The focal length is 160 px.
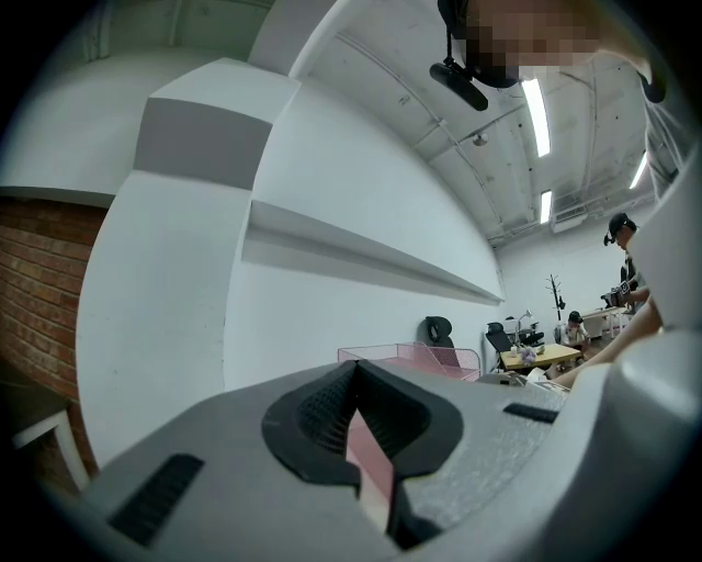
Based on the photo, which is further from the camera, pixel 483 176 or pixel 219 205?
pixel 483 176

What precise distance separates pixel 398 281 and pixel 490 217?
359.8cm

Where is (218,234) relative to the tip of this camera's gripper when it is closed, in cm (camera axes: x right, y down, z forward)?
(-34.2, -16.6, 23.2)

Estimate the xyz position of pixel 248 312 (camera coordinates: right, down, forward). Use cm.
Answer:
(-35.0, 11.2, 50.0)

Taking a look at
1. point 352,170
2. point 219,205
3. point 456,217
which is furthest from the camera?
point 456,217

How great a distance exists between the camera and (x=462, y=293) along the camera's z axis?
1726 mm

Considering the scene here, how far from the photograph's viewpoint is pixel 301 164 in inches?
23.29

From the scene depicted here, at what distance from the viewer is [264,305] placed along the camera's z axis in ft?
1.768

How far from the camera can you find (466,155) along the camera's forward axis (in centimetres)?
182.5

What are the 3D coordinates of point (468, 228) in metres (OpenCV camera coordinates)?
(1.855, -0.804, 2.269)

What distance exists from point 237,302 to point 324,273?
0.360m

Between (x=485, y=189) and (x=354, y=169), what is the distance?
2751 mm

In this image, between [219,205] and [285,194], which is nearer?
[219,205]

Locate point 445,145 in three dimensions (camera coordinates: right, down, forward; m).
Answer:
(1.170, -1.680, 1.578)

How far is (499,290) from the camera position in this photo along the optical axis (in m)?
3.284

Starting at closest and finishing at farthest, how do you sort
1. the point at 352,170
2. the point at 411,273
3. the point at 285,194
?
1. the point at 285,194
2. the point at 352,170
3. the point at 411,273

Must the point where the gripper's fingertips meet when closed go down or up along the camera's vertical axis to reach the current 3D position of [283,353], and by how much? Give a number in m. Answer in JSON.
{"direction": "down", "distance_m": 0.211}

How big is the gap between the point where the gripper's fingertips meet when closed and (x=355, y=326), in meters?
0.659

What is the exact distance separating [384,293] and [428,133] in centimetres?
196.2

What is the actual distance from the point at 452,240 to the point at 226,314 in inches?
70.63

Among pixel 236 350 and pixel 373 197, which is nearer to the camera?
pixel 236 350

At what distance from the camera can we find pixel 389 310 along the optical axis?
90.9 cm

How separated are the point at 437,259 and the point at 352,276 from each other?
69.2 centimetres

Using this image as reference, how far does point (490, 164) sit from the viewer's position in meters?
1.886

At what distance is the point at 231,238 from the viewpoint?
360 mm

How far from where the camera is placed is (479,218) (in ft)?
9.815

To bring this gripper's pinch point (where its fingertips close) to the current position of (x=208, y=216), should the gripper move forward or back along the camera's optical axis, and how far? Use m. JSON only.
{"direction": "forward", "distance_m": 0.222}
